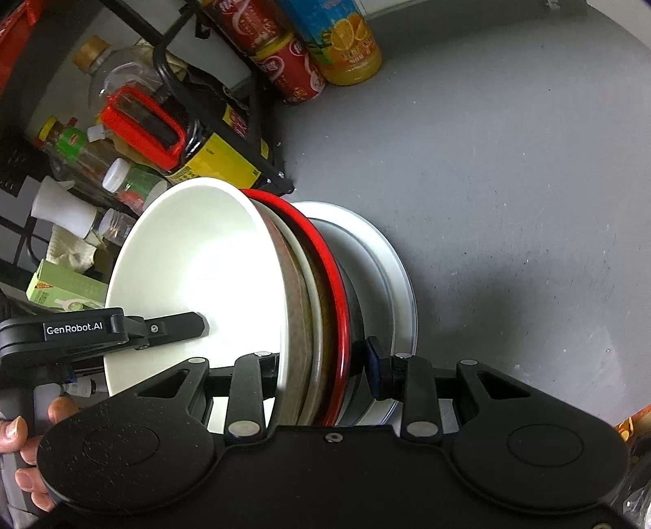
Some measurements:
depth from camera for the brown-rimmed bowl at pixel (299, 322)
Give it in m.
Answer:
0.10 m.
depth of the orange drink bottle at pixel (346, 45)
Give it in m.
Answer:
0.26 m.
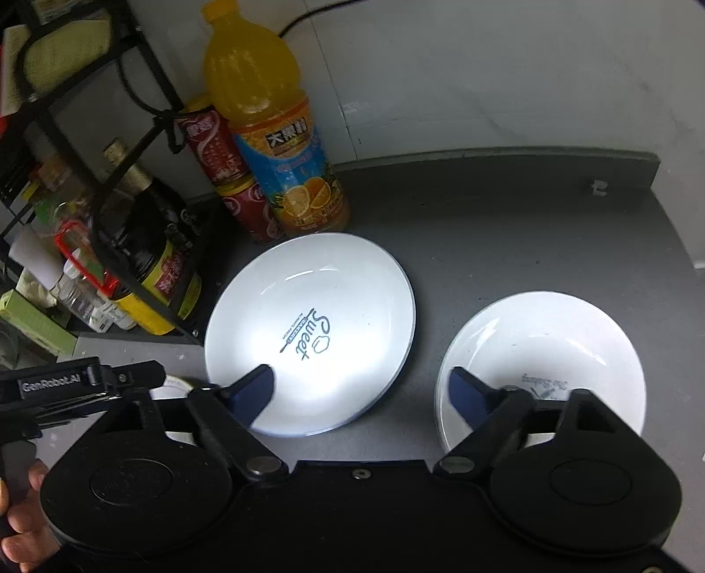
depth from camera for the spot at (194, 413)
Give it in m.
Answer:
0.07 m.
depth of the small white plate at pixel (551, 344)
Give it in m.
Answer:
0.22 m.
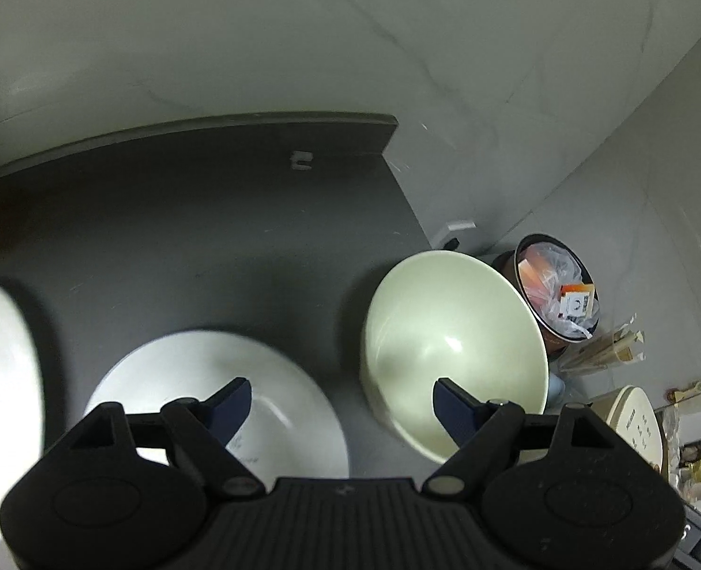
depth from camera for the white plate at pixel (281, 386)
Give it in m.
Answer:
0.21 m.
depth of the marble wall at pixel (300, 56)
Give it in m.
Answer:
0.24 m.
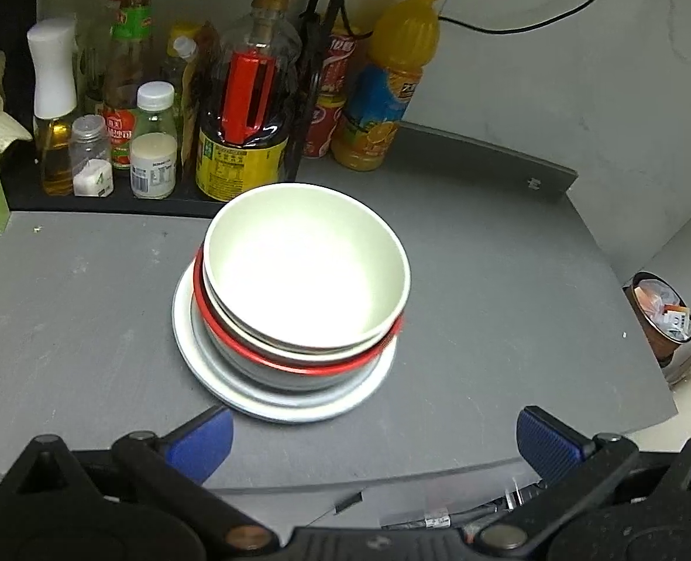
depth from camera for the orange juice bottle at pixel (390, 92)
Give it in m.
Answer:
0.48 m.
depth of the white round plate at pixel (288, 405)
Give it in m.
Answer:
0.31 m.
